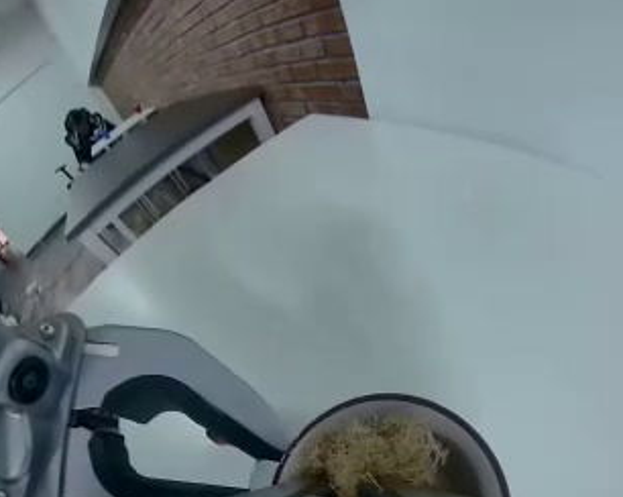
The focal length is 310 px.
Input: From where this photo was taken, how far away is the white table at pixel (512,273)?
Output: It's roughly 22.3 centimetres from the lens.
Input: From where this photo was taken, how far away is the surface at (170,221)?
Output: It's roughly 52.2 centimetres from the lens.
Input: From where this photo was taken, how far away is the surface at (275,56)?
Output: It's roughly 93.4 centimetres from the lens.
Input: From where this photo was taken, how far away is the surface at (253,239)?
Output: It's roughly 38.3 centimetres from the lens.
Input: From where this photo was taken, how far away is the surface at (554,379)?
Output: It's roughly 15.3 centimetres from the lens.
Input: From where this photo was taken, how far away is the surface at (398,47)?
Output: It's roughly 39.8 centimetres from the lens.
